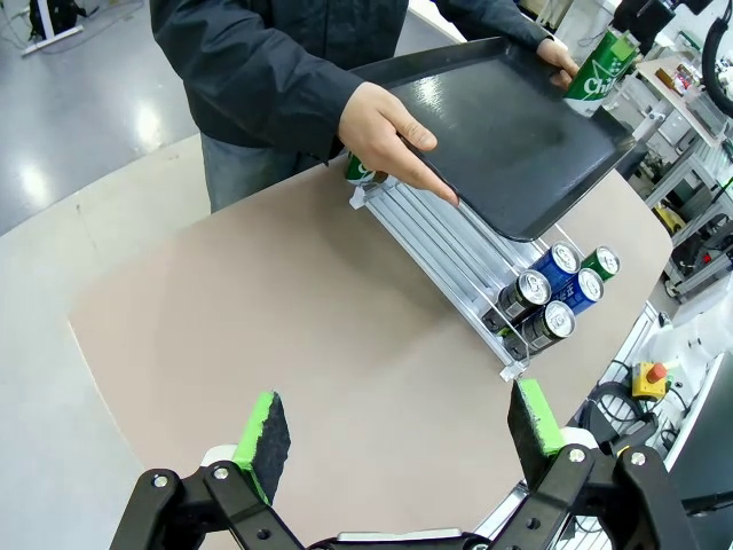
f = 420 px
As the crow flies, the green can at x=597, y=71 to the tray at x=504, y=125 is 15.2 centimeters.
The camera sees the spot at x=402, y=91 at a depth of 49.8 centimeters.
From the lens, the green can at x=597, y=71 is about 43.3 centimeters away.
